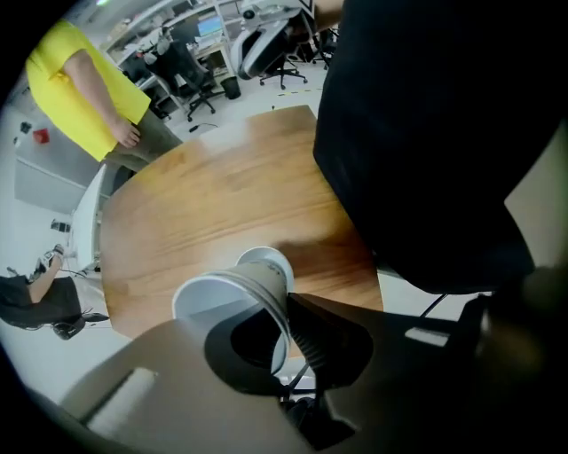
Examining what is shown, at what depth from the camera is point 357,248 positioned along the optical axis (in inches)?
9.48

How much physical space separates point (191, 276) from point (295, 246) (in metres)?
0.240

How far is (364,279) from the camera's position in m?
0.230

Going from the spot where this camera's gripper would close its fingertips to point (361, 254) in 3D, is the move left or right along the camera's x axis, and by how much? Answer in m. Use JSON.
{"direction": "right", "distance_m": 0.145}

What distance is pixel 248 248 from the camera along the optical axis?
25.5 centimetres

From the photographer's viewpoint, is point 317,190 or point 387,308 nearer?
point 317,190

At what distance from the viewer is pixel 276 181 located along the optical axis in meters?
0.275

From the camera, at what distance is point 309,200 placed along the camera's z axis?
10.35 inches

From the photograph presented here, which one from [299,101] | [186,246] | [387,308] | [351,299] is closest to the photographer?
[351,299]

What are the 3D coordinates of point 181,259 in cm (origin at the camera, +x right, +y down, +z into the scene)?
(-23.6, 7.9, 26.0)

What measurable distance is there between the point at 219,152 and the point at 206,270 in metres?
0.291

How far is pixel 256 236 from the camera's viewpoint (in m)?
0.258

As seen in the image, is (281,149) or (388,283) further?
(388,283)

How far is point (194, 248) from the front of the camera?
0.861ft

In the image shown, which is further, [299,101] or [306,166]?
[299,101]

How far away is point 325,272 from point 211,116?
214.2 cm

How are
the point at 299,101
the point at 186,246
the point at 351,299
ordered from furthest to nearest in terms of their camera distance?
the point at 299,101 → the point at 186,246 → the point at 351,299

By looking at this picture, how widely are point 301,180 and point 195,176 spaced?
264 millimetres

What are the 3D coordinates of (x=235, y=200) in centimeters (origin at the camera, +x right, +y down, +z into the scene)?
(-10.3, -5.2, 27.4)

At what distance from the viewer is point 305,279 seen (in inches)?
9.37

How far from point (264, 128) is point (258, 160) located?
0.358 feet

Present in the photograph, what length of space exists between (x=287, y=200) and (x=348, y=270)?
18.2 cm

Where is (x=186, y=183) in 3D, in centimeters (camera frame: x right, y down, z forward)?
(-25.1, -10.9, 29.3)

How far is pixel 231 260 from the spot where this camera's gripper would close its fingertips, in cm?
18.4

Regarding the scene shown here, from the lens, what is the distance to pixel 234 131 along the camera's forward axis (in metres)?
0.309

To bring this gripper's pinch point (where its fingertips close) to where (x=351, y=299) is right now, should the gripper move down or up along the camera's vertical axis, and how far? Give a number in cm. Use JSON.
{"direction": "down", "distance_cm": 9.2}

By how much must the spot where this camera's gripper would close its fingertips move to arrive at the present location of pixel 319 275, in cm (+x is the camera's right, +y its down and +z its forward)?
(5.8, 4.1, 12.8)
